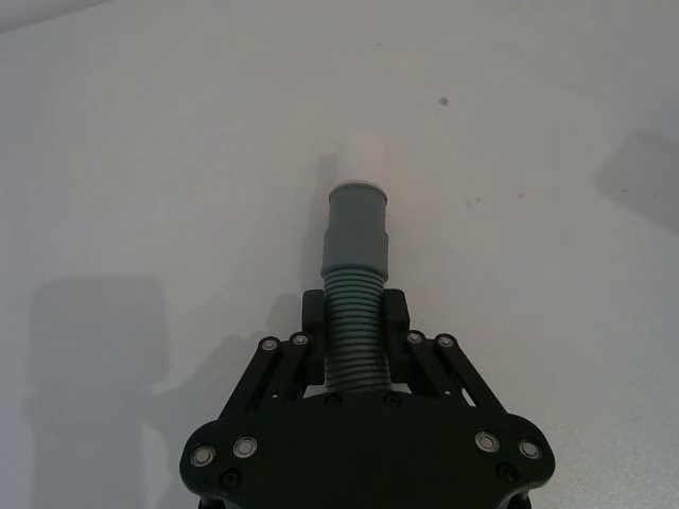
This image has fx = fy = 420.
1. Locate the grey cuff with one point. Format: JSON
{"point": [355, 229]}
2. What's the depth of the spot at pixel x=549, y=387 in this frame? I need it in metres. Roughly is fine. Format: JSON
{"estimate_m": 0.17}
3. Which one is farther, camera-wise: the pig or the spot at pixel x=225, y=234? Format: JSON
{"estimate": null}
